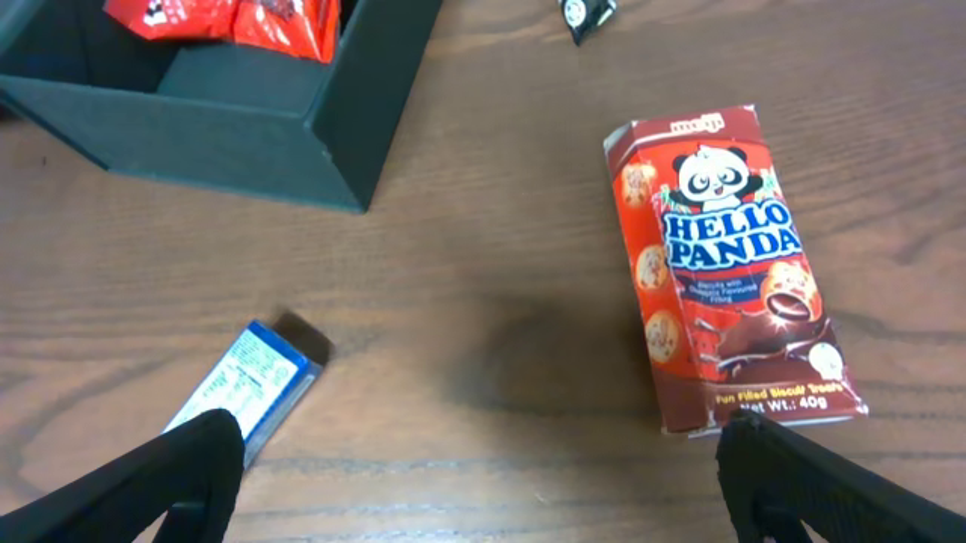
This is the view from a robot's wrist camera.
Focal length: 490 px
Please find the distance between the Hello Panda box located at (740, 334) and the gripper's fingertips. In mm, please.
The separation between the fingertips and the Hello Panda box measures 141 mm.
